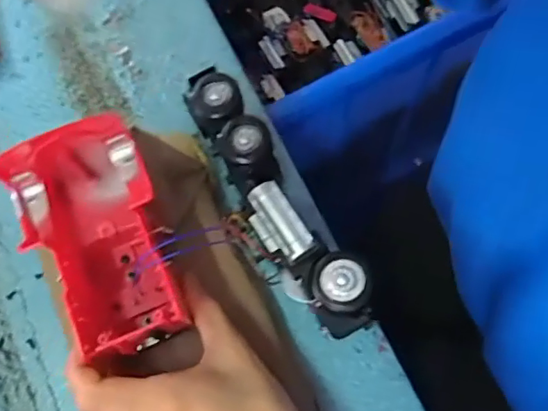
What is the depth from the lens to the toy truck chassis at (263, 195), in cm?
33.1
